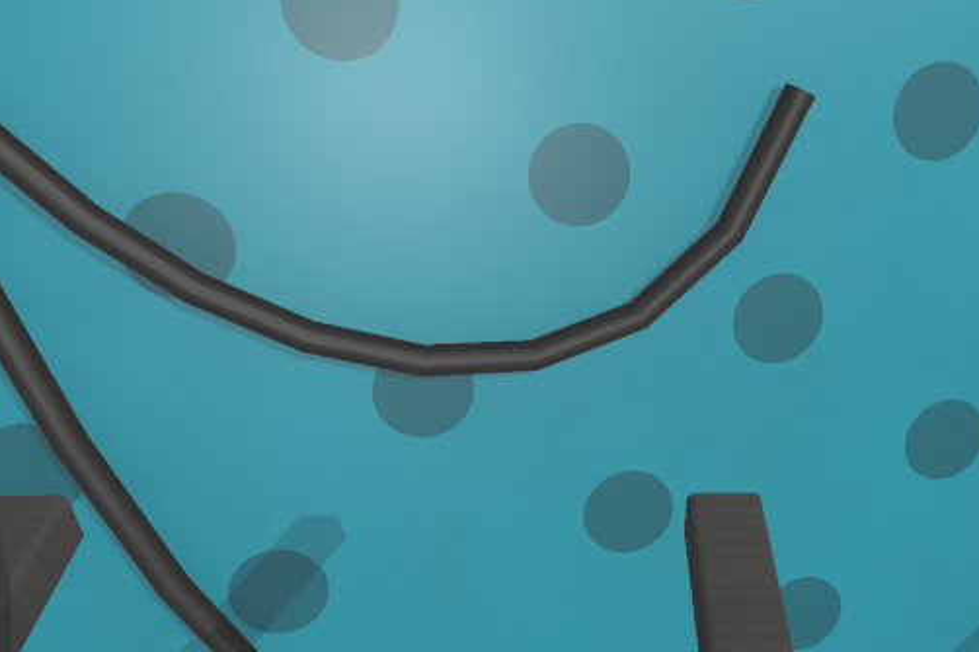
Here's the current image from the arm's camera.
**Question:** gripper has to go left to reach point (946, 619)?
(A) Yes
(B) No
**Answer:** (B) No

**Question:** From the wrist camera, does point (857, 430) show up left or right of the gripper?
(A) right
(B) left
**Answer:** (A) right

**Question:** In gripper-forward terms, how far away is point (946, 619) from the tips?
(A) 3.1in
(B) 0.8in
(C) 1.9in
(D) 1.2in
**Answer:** (A) 3.1in

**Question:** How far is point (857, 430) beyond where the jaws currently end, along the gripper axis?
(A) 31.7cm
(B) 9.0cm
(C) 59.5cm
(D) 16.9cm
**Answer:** (B) 9.0cm

